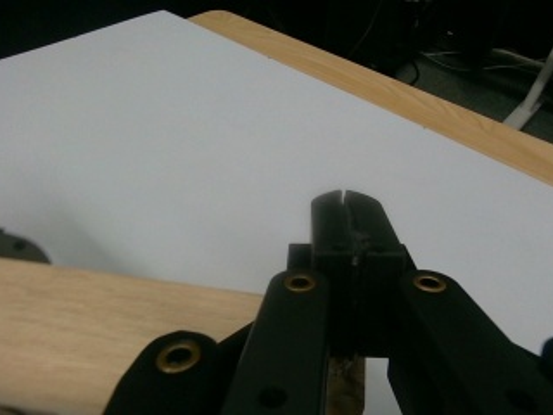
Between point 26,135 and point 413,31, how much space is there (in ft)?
5.770

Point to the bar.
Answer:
[69, 338]

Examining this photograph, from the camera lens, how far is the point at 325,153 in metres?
0.319

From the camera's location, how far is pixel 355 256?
3.03 inches

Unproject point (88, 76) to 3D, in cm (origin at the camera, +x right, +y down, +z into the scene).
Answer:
(-19.2, -13.5, 40.1)

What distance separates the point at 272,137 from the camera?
1.090 feet

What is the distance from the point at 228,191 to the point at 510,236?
20.8cm

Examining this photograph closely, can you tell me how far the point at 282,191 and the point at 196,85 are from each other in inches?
6.91

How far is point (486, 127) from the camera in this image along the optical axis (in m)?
0.379

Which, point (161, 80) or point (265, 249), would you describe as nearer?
point (265, 249)

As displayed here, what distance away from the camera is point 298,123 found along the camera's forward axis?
347 millimetres

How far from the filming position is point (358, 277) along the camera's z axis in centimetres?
7.8

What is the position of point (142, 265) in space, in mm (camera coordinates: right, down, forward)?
(-84, 37, 244)

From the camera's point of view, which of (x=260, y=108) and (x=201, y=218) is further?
(x=260, y=108)

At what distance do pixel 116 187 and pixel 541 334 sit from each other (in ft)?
0.985

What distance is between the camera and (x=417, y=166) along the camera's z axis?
30.6 centimetres

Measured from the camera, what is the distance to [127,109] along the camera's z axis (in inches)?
14.24

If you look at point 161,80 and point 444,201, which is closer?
point 444,201
